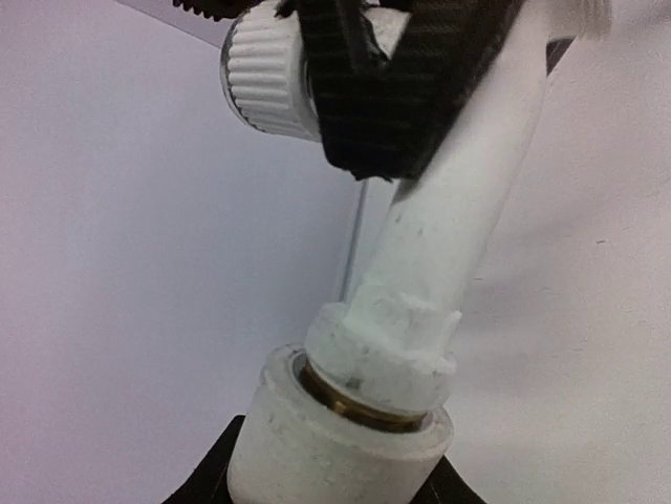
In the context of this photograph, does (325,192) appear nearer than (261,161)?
No

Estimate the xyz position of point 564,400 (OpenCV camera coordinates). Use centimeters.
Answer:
(20.4, 13.2, 23.9)

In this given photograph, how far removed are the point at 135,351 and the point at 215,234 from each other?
8.80 inches

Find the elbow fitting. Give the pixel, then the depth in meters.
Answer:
[315,452], 0.051 meters

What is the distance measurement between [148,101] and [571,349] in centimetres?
71.0

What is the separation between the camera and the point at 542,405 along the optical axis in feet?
0.836

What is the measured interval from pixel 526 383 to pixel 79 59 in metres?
0.839

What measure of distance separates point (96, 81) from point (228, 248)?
0.402 metres

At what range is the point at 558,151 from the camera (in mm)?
343

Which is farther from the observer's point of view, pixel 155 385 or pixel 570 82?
pixel 155 385

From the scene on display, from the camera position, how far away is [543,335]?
11.24 inches

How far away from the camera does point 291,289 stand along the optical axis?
603 millimetres

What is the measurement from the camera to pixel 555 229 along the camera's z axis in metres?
0.318

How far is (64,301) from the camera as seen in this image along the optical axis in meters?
0.413

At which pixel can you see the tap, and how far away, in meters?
(461, 231), 0.051 meters

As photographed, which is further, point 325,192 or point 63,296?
point 325,192

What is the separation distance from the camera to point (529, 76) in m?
0.043

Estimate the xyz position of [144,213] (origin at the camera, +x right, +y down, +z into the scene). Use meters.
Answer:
(-0.286, -0.050, 0.509)

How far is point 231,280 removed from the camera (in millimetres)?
553
